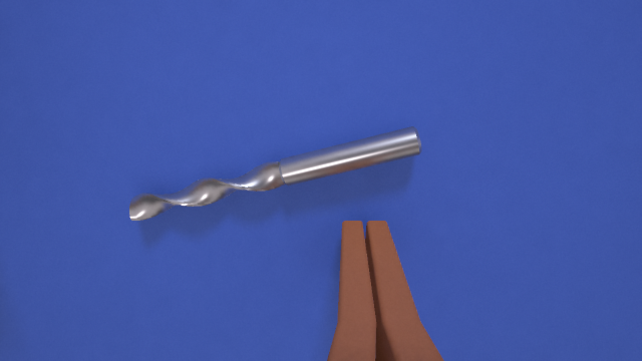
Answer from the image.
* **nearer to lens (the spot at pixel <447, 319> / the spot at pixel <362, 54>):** The spot at pixel <362, 54>
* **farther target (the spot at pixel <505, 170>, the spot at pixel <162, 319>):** The spot at pixel <162, 319>
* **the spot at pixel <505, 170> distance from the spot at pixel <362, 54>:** 3.9 centimeters
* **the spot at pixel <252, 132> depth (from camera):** 8.1 centimeters
